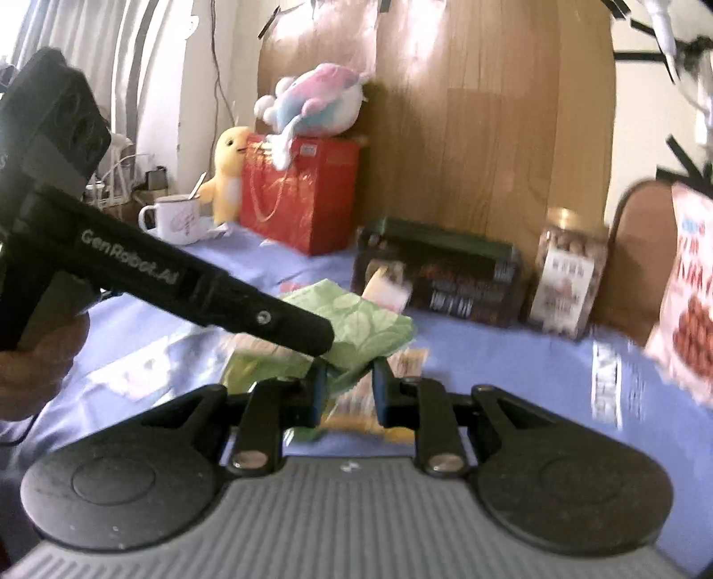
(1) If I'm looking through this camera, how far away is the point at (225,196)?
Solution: 64.0 cm
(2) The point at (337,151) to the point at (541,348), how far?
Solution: 41.2 cm
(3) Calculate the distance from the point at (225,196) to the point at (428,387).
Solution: 65.1 cm
